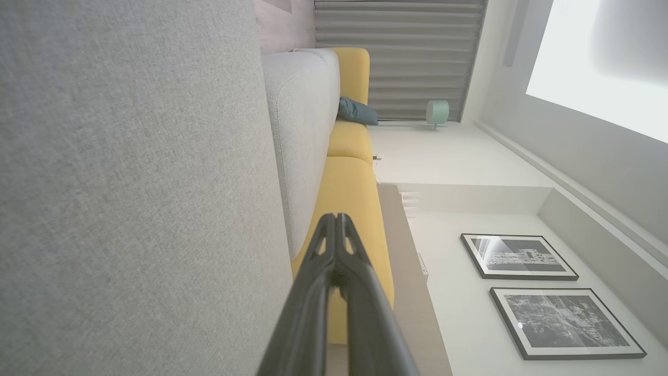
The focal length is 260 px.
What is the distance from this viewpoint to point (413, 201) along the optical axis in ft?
7.035

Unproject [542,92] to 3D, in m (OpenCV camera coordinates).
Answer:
(1.984, -1.009, 2.330)

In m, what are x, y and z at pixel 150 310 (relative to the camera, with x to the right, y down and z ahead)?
(-0.117, 0.071, 0.157)

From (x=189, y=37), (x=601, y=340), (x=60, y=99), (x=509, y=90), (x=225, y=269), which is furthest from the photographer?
(x=509, y=90)

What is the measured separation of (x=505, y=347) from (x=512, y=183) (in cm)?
135.3

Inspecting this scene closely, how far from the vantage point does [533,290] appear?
1.424 metres

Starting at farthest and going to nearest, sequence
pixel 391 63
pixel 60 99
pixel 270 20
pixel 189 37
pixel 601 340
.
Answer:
pixel 391 63 > pixel 270 20 > pixel 601 340 > pixel 189 37 > pixel 60 99

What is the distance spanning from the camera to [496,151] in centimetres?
261.7

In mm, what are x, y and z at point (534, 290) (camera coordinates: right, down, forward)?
(1162, 529, 1424)

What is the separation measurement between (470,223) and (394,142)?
4.036 feet

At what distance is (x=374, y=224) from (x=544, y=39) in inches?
103.85

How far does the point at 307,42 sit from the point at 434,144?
175.6 cm

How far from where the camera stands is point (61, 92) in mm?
104

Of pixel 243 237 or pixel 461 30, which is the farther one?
pixel 461 30

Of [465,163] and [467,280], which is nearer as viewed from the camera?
[467,280]

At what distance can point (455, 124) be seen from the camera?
3.435 metres

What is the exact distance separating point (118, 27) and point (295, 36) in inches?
95.15

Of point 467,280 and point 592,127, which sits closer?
point 467,280

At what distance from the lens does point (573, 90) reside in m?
2.002

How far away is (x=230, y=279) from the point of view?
0.829 ft

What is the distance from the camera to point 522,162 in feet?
7.820

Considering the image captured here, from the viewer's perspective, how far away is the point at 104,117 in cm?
12.4

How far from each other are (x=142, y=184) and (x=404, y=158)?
247.3 cm
